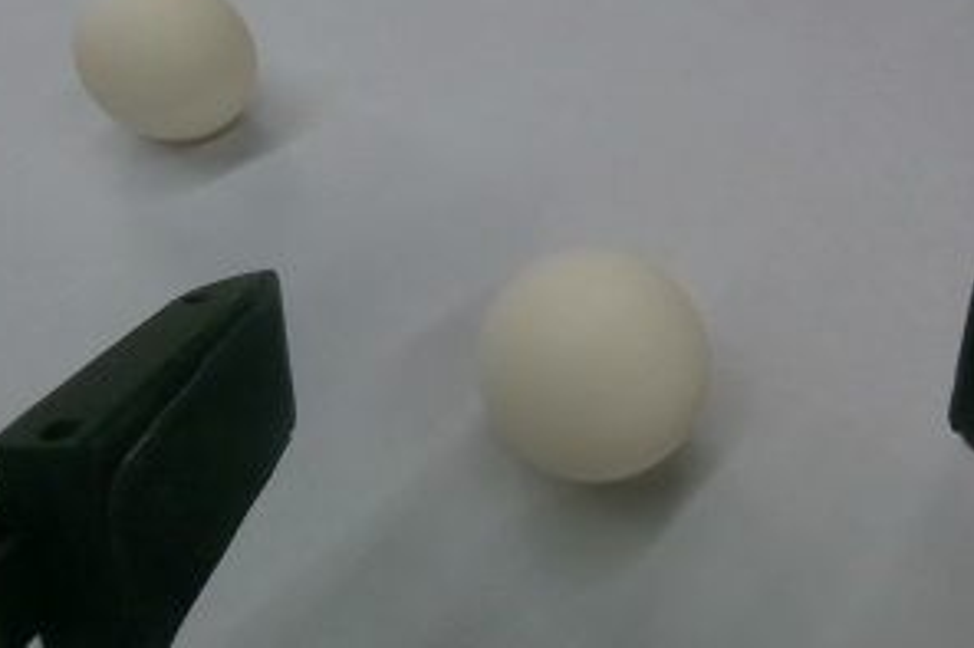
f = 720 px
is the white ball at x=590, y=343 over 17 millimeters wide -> yes
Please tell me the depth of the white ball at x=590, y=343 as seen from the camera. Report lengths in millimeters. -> The camera's distance to the white ball at x=590, y=343 comes out to 107 millimeters.
